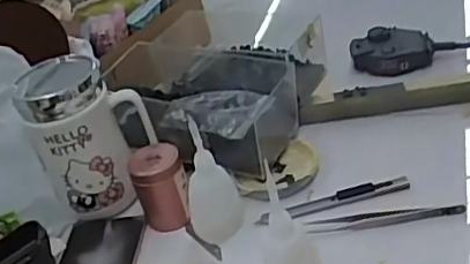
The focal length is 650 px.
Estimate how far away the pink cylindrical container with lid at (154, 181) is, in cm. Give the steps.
Endpoints: (148, 145), (175, 230)
Physical size ~ 7.8 cm
Size in pixels = sqrt((175 - 148)**2 + (230 - 145)**2) = 89 px
Depth = focal length * physical size / size in pixels = 650 * 7.8 / 89 = 57.0 cm
